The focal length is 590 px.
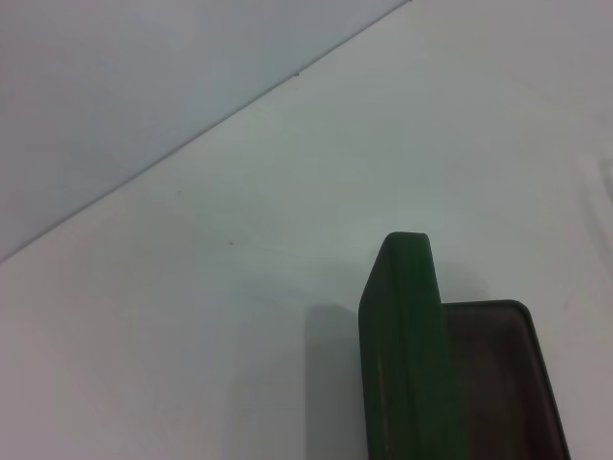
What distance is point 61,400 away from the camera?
10.68 inches

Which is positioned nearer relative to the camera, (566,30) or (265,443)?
(265,443)

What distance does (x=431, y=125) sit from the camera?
39.5 centimetres

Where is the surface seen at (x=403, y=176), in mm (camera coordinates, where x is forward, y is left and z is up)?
(365, -60, 33)

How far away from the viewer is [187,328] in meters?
0.296

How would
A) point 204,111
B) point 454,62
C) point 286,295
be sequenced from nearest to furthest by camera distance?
point 286,295 < point 204,111 < point 454,62

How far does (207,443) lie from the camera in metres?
0.261

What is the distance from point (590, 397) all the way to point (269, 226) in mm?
183

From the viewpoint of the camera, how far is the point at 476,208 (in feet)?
1.153

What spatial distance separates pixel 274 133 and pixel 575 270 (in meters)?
0.197

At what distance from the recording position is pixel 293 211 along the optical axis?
0.345m

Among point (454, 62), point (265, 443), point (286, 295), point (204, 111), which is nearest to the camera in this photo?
point (265, 443)

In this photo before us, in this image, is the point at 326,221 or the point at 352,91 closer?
the point at 326,221

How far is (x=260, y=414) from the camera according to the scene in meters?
0.270

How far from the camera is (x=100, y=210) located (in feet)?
1.115

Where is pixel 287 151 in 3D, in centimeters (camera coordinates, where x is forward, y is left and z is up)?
(37.5, 1.2, 5.0)

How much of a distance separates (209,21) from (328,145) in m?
0.105

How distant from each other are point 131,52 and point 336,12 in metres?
0.169

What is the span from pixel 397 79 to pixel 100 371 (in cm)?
27.8

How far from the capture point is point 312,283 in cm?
31.5

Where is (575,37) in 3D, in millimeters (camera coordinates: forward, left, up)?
(463, -208, 149)
